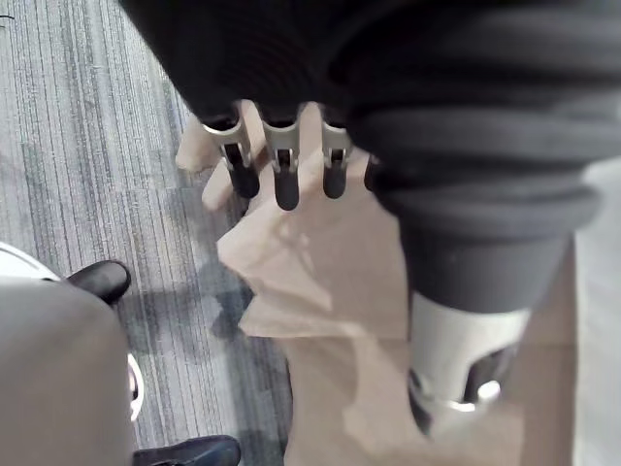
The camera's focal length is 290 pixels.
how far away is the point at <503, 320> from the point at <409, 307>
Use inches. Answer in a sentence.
The distance separating the point at <409, 307> and the point at <503, 320> is roughly 0.8 inches.
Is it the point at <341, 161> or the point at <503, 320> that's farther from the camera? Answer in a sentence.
As for the point at <341, 161> and the point at <503, 320>, the farther away is the point at <341, 161>.
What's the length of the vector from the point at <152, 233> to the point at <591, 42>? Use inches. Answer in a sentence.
The segment joining the point at <152, 233> and the point at <591, 42> has a length of 24.6 inches.
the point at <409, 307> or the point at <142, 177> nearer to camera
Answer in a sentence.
Of the two, the point at <409, 307> and the point at <142, 177>, the one nearest the camera is the point at <409, 307>.
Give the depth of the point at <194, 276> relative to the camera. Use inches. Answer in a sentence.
Along the camera's viewing axis, the point at <194, 276> is 22.8 inches out.
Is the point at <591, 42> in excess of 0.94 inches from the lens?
yep
